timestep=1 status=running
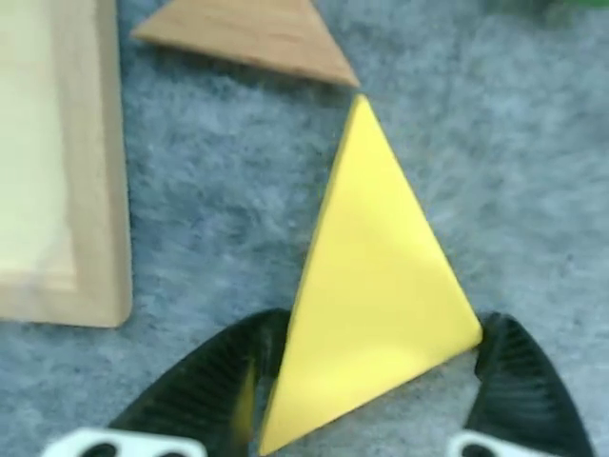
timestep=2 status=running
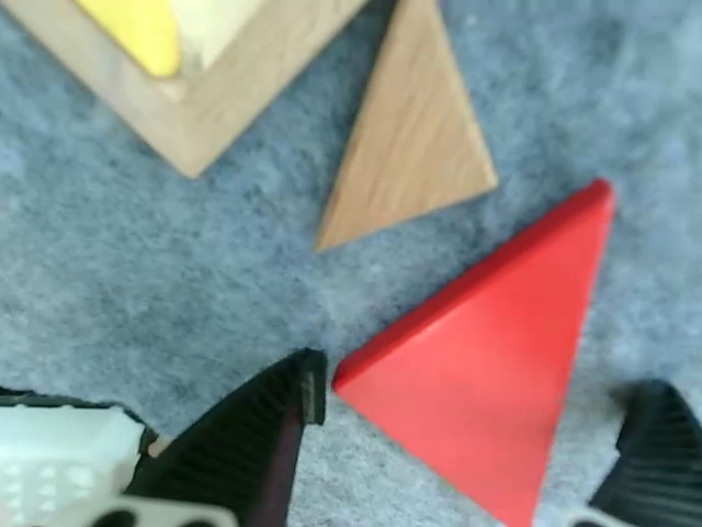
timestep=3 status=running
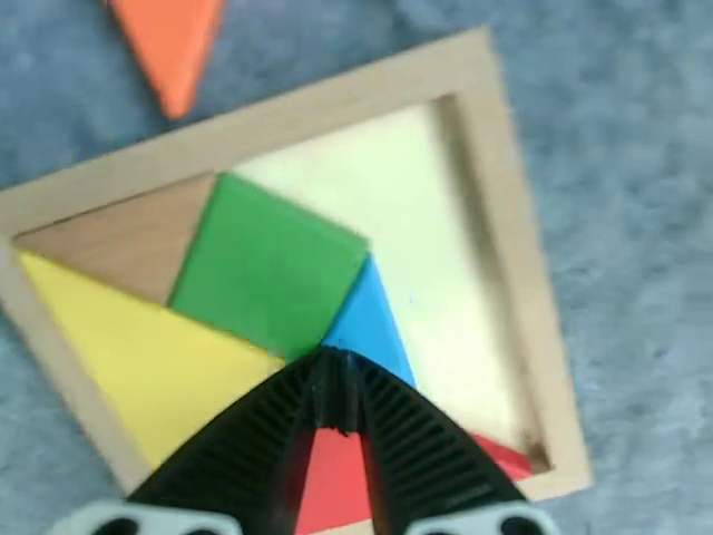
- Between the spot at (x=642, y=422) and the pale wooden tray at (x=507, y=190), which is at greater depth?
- The spot at (x=642, y=422)
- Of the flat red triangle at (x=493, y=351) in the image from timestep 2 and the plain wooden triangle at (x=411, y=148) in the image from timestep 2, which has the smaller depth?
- The plain wooden triangle
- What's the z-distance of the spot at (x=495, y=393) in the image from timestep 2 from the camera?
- 0.105 m
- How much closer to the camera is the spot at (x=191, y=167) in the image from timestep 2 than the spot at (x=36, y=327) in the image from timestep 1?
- 0.036 m
